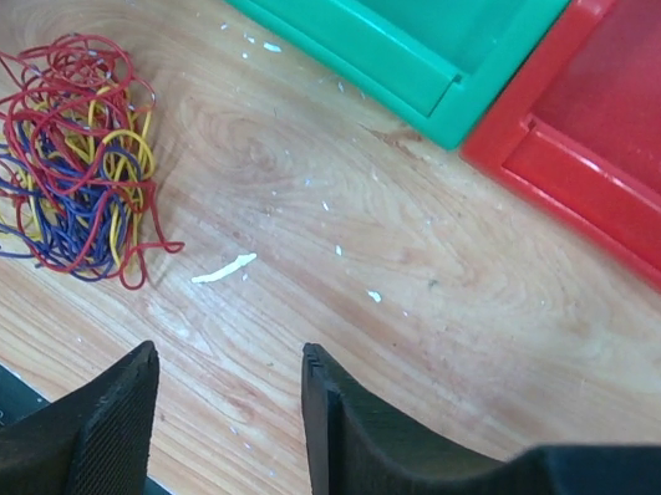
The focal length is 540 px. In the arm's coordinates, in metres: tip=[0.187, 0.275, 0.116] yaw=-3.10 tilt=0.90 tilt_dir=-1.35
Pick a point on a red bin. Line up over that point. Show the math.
Red bin: pixel (629, 132)
Spot straight below the gripper: (291, 332)
Error right in the image ~ 0.140 m
Error up in the image ~ 0.084 m
Image right, in the arm's axes = (cos(yaw), sin(yaw)) = (cos(-3.10), sin(-3.10)) = (-0.999, -0.042)
Image up, in the arm's axes = (-sin(yaw), cos(yaw)) = (0.042, -0.999)
Move = error right * image right + error up * image up = 0.140 * (-0.999, -0.042) + 0.084 * (0.042, -0.999) = (-0.136, -0.090) m
New position = tip + move = (0.187, 0.275) + (-0.136, -0.090) = (0.051, 0.185) m
Distance to move = sqrt((-0.136)**2 + (-0.090)**2) = 0.163 m
Lined up to begin with (within 0.02 m)? 0.163 >= 0.02, so no
